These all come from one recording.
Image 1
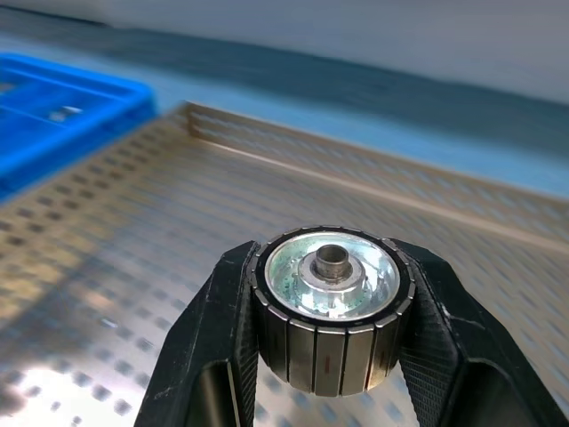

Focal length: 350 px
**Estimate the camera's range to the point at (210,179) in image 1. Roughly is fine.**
32 cm.

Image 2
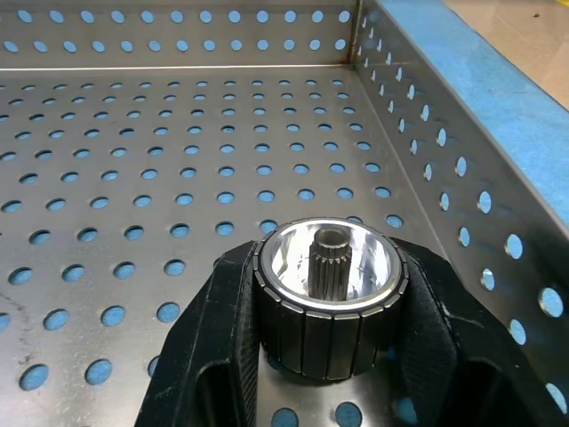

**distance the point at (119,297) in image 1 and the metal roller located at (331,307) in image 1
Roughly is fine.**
19 cm.

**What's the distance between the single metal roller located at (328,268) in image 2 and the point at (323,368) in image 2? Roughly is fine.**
3 cm.

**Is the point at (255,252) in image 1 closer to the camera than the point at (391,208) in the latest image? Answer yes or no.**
Yes.

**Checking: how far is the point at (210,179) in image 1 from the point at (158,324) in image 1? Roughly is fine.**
15 cm.

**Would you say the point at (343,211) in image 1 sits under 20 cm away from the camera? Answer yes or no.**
No.

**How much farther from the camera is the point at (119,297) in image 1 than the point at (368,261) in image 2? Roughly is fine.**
14 cm.

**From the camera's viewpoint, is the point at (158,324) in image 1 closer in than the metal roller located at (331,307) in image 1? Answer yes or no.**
No.

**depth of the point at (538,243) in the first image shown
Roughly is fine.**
26 cm.

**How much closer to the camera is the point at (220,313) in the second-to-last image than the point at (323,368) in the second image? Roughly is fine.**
2 cm.

